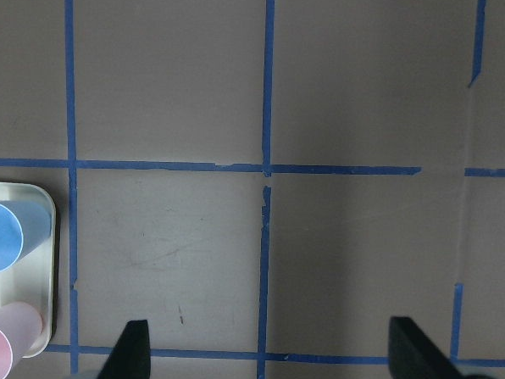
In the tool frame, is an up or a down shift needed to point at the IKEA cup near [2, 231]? down
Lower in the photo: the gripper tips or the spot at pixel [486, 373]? the spot at pixel [486, 373]
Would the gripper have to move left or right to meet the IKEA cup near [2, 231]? left
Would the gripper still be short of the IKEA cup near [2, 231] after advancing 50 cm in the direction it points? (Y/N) N
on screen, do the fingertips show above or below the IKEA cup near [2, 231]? below
